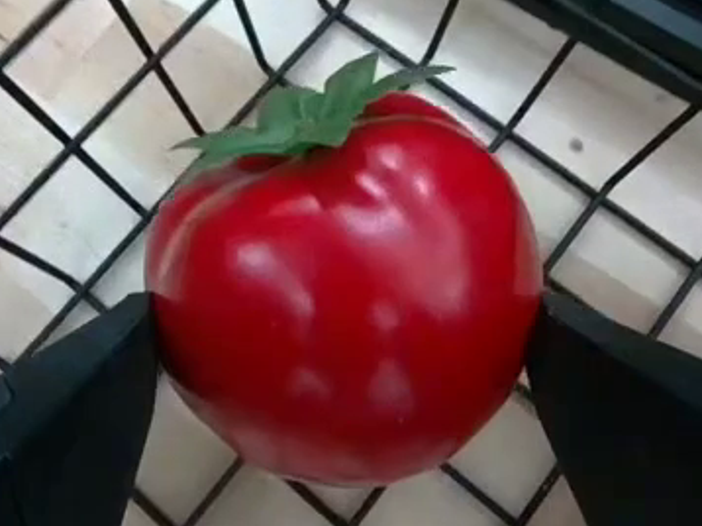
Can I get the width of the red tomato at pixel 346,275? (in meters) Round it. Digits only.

0.06

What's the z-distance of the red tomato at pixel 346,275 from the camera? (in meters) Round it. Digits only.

0.09

